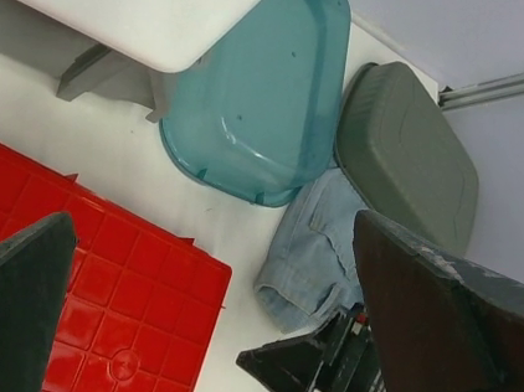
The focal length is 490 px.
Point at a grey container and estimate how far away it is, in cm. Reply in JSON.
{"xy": [400, 153], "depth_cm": 75.0}
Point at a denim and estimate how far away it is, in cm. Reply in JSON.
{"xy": [306, 279], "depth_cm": 65.3}
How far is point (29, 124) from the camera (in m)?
0.494
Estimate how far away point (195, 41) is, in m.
0.350
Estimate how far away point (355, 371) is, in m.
0.421
